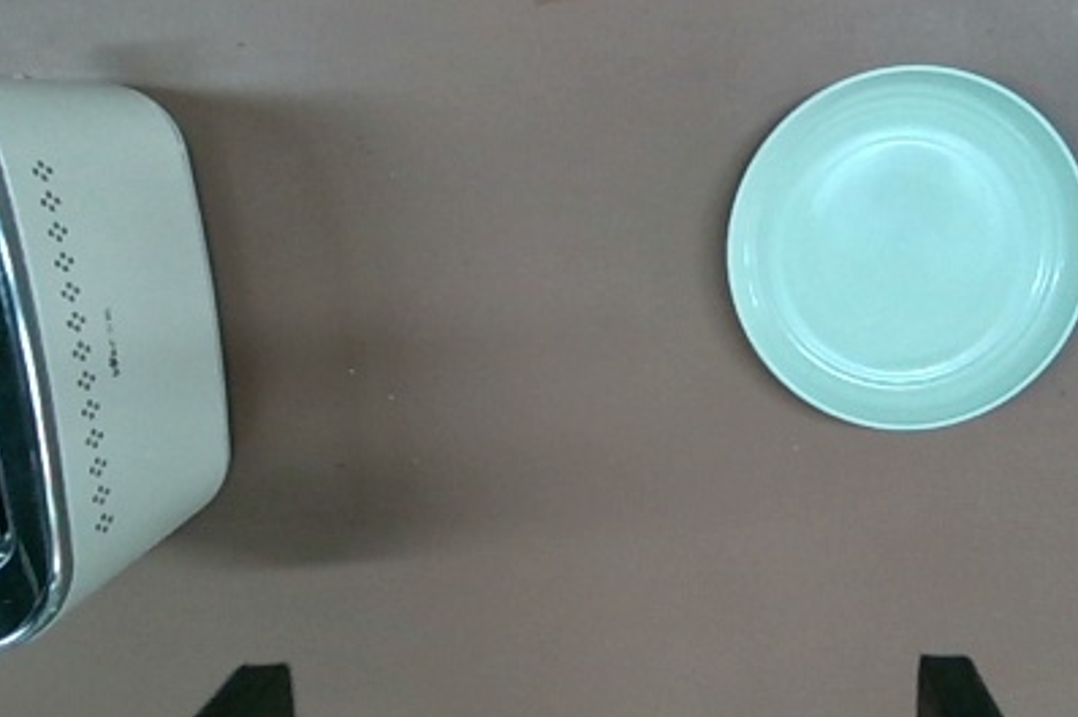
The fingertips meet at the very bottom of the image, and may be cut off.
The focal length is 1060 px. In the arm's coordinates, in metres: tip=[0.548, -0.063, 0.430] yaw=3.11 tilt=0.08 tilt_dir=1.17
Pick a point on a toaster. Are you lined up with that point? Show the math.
Toaster: at (14, 425)
Spot straight below the gripper: (683, 271)
Error right in the image ≈ -0.270 m
Error up in the image ≈ -0.032 m
Image right, in the arm's axes = (cos(yaw), sin(yaw)) = (cos(3.11), sin(3.11)) = (-1.000, 0.032)
Image up, in the arm's axes = (-sin(yaw), cos(yaw)) = (-0.032, -1.000)
Move = error right × image right + error up × image up = -0.270 × (-1.000, 0.032) + (-0.032) × (-0.032, -1.000) = (0.271, 0.023) m
Goal = tip + move = (0.548, -0.063) + (0.271, 0.023) = (0.819, -0.040) m
Distance to move = √(0.271² + 0.023²) = 0.272 m
Lined up (within 0.02 m)? 0.272 ≥ 0.02, so no
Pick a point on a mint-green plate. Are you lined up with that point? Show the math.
Mint-green plate: at (908, 253)
Spot straight below the gripper: (683, 271)
Error right in the image ≈ 0.125 m
Error up in the image ≈ 0.009 m
Image right, in the arm's axes = (cos(yaw), sin(yaw)) = (cos(3.11), sin(3.11)) = (-1.000, 0.032)
Image up, in the arm's axes = (-sin(yaw), cos(yaw)) = (-0.032, -1.000)
Move = error right × image right + error up × image up = 0.125 × (-1.000, 0.032) + 0.009 × (-0.032, -1.000) = (-0.125, -0.005) m
Goal = tip + move = (0.548, -0.063) + (-0.125, -0.005) = (0.423, -0.068) m
Distance to move = √((-0.125)² + (-0.005)²) = 0.125 m
Lined up (within 0.02 m)? 0.125 ≥ 0.02, so no
